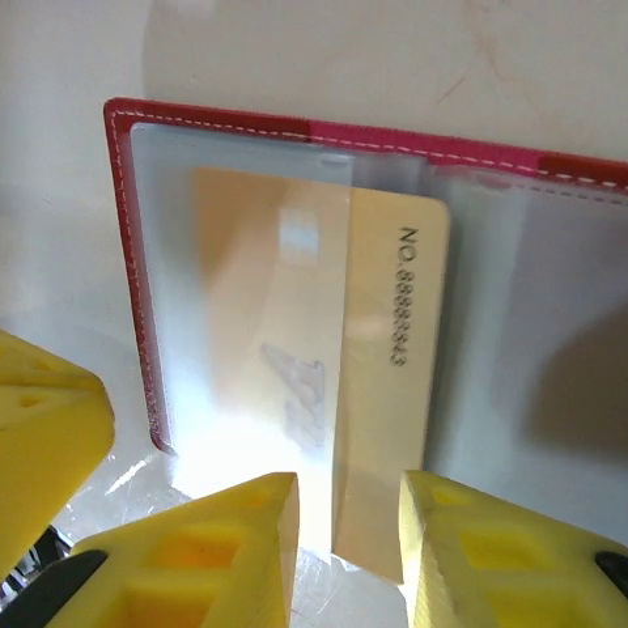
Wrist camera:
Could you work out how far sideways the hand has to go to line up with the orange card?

Right 0.3 inches

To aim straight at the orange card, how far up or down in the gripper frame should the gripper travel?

Up 0.6 inches

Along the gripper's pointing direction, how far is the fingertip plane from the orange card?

0.4 inches

